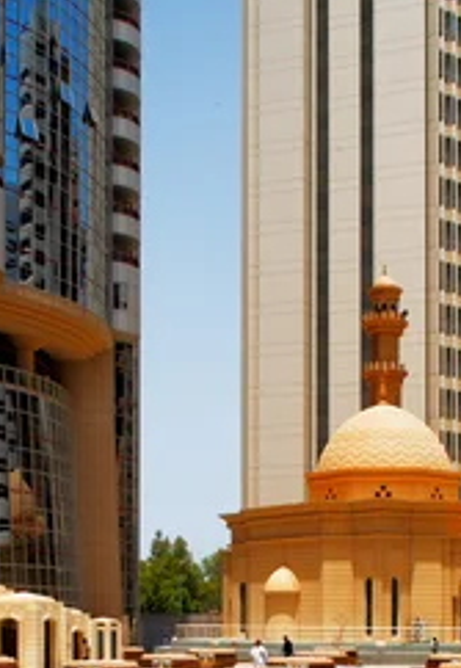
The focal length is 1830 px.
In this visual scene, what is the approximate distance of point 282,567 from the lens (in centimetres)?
7832

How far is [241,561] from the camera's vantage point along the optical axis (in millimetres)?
80940

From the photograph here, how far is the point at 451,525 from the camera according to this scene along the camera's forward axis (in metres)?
76.3

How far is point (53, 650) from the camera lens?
202 ft

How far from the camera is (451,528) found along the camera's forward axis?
76.3 m

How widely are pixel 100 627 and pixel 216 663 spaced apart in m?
12.6

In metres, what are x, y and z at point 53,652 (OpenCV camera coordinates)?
(-5.84, 10.48, 61.45)

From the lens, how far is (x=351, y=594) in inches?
2977

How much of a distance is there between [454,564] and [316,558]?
567cm

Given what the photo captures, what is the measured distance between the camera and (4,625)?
62.8 m

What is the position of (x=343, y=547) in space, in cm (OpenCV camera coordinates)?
(464, 873, 7620)

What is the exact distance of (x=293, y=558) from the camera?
78045mm

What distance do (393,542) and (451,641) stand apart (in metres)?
5.41

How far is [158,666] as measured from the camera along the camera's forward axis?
54211 mm

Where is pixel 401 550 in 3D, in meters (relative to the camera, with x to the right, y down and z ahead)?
(6.97, 8.79, 75.80)
